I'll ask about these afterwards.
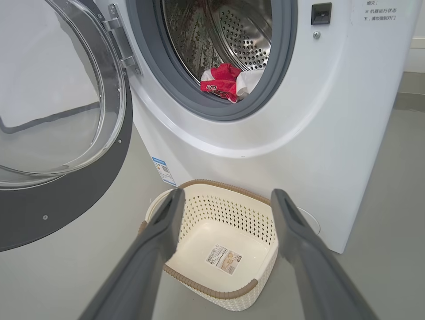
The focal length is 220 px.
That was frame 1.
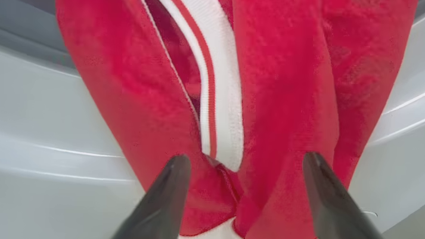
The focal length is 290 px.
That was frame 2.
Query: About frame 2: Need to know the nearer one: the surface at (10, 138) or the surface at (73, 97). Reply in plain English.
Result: It's the surface at (73, 97).
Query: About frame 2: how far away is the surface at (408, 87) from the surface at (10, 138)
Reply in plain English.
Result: Around 11.6 in, point to point.
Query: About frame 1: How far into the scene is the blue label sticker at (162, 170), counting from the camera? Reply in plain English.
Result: The blue label sticker at (162, 170) sits about 28.1 in away.
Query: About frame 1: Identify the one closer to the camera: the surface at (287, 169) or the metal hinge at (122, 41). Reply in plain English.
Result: Looks like the surface at (287, 169).
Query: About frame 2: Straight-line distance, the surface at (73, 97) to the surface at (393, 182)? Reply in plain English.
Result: I'd say 10.3 in.
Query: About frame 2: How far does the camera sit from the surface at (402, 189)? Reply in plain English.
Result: Approximately 9.7 in.
